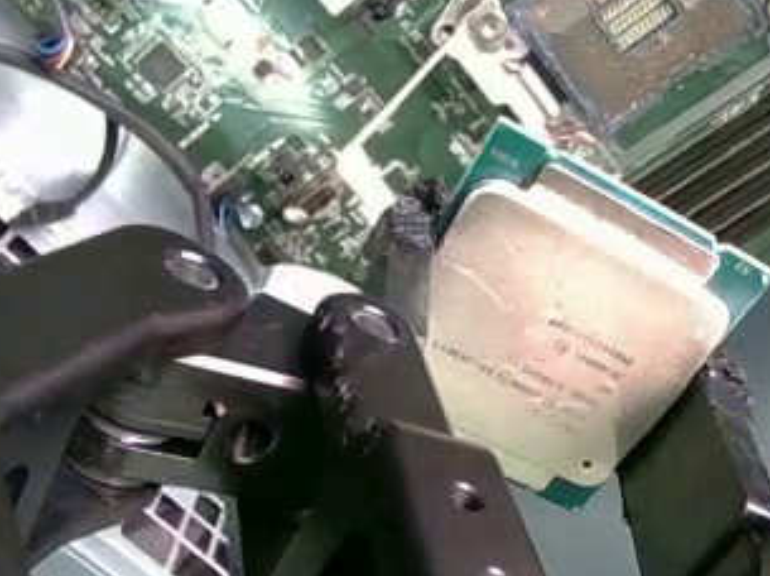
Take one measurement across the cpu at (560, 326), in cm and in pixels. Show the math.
True span ≈ 4.3 cm
Endpoints: (433, 251), (679, 396)
Span in pixels = √((679 − 433)² + (396 − 251)²) = 286 px
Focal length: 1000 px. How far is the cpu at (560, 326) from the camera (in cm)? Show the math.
Depth = focal length × true span ÷ span in pixels = 1000 × 4.3 ÷ 286 = 15.0 cm
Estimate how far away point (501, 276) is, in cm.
14.0
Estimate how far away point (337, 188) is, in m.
0.321
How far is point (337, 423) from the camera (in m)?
0.100
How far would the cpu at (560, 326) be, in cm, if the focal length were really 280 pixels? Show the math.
Depth = focal length × true span ÷ span in pixels = 280 × 4.3 ÷ 286 = 4.2 cm
